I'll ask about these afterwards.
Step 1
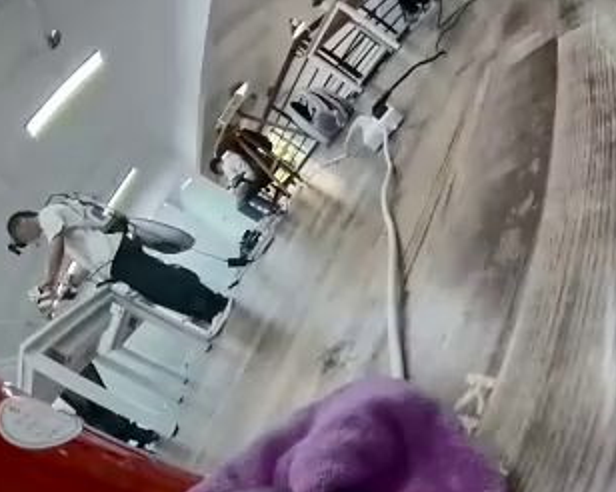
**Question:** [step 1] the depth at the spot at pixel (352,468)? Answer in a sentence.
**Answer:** The scene depth at the spot at pixel (352,468) is 83 millimetres.

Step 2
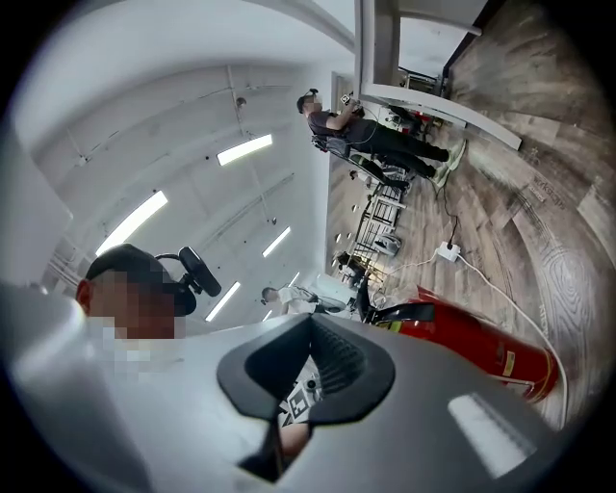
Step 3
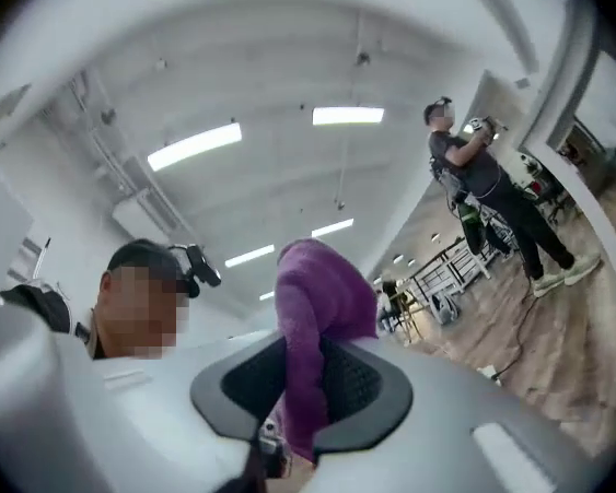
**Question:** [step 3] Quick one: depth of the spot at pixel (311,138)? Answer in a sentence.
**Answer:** The picture puts the spot at pixel (311,138) at a depth of 2616 millimetres.

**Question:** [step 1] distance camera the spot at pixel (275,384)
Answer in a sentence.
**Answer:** The distance from the camera to the spot at pixel (275,384) is 330 millimetres.

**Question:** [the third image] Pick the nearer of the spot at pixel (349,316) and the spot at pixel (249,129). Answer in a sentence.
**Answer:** Weighing the spot at pixel (349,316) against the spot at pixel (249,129) for camera distance, the nearer is the spot at pixel (349,316).

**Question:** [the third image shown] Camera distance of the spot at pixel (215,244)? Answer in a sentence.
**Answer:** The estimated depth of the spot at pixel (215,244) from the camera is 3798 millimetres.

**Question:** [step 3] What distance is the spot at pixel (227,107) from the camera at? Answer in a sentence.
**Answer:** By my estimate, the spot at pixel (227,107) is 1716 millimetres from the camera.

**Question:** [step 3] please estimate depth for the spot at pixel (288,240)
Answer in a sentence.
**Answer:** The camera is separated from the spot at pixel (288,240) by 4975 millimetres.

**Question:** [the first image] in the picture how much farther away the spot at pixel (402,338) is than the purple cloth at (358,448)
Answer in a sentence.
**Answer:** From the viewpoint, the spot at pixel (402,338) is farther than the purple cloth at (358,448) by approximately 88 millimetres.

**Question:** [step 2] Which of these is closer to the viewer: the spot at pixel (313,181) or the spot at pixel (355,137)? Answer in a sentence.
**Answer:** Of the spot at pixel (313,181) and the spot at pixel (355,137), the lower depth value goes to the spot at pixel (355,137).

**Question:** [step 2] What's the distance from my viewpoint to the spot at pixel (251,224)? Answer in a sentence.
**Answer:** The scene depth at the spot at pixel (251,224) is 3946 millimetres.

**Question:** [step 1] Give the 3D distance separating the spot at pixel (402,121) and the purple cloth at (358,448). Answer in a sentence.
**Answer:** Measured point to point, the spot at pixel (402,121) and the purple cloth at (358,448) are 601 millimetres apart.

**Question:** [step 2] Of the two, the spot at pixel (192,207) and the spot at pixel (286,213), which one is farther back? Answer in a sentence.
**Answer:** Out of the spot at pixel (192,207) and the spot at pixel (286,213), the one further from the camera is the spot at pixel (286,213).

